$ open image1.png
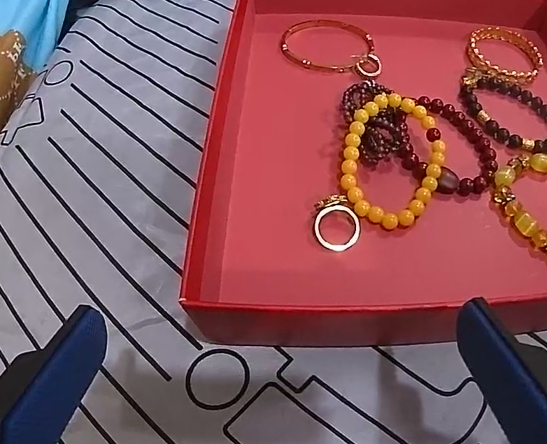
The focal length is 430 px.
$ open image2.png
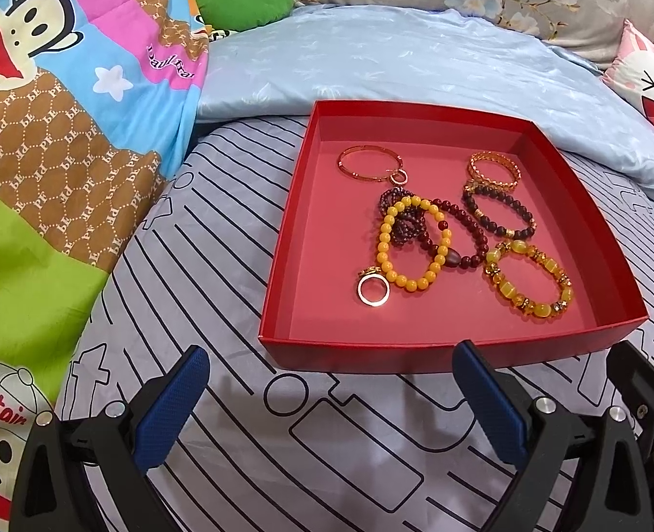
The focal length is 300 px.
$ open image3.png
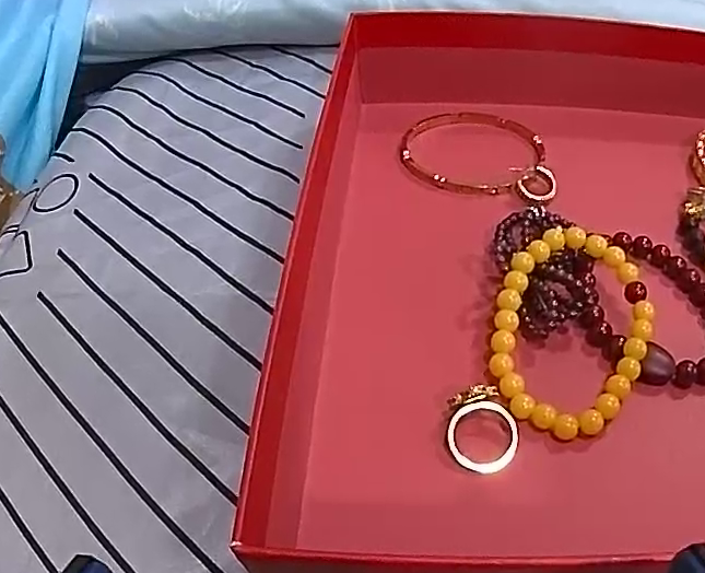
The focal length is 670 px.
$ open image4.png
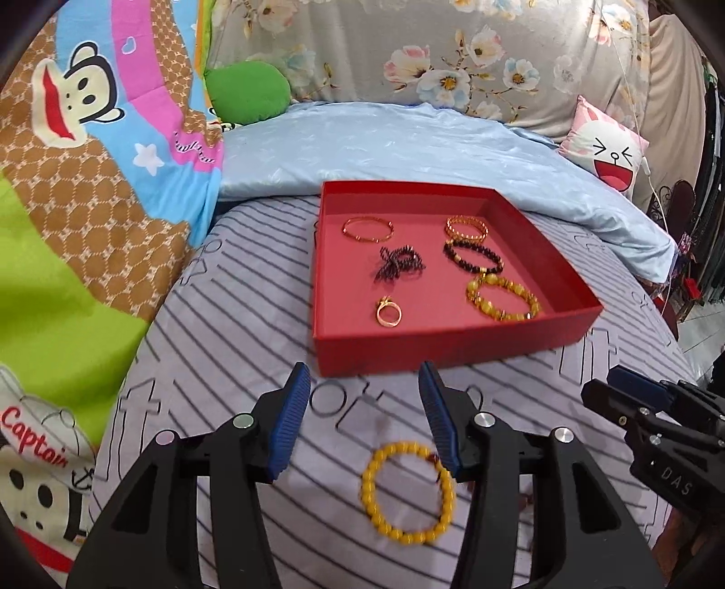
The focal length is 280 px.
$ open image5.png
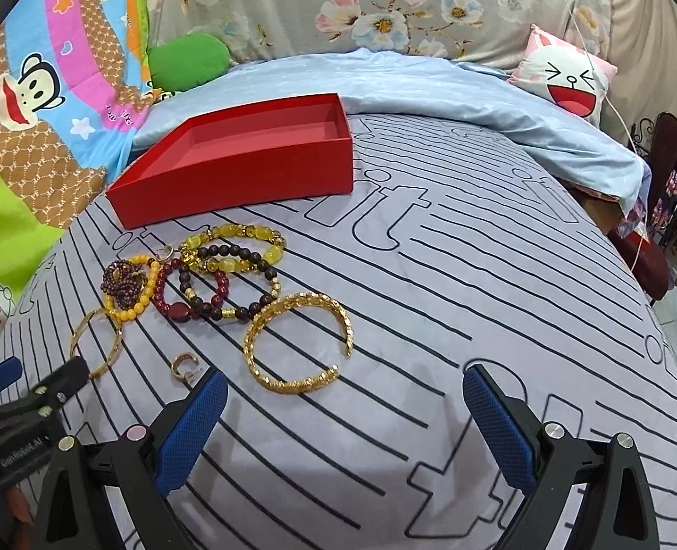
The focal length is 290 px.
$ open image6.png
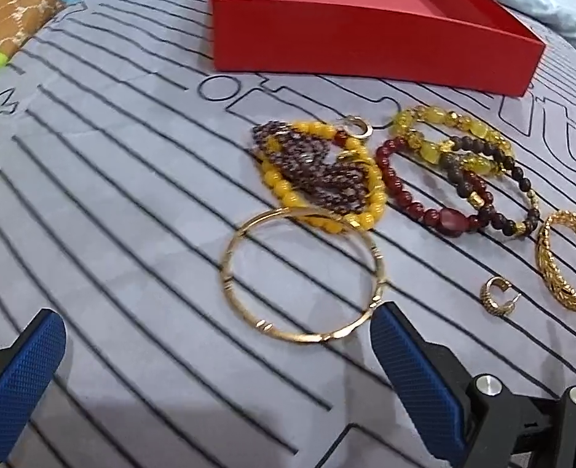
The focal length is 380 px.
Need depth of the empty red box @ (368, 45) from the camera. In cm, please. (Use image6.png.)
About 20.7 cm
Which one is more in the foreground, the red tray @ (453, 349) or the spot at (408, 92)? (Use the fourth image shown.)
The red tray @ (453, 349)
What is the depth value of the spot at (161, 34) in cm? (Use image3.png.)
About 35.2 cm
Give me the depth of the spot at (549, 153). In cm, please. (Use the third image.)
About 28.1 cm
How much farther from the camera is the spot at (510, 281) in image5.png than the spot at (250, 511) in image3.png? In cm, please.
3.6 cm
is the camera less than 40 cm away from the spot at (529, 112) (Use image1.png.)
Yes
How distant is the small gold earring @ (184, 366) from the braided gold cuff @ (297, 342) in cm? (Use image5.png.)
About 6.8 cm
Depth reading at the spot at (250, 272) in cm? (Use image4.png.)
About 27.0 cm
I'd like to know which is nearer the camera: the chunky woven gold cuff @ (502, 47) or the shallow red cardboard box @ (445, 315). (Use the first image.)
The shallow red cardboard box
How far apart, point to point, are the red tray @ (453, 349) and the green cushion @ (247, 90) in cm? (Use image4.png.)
About 97.5 cm
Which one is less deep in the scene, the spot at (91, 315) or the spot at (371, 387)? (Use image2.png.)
The spot at (371, 387)
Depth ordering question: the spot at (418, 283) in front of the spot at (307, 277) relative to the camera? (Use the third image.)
No
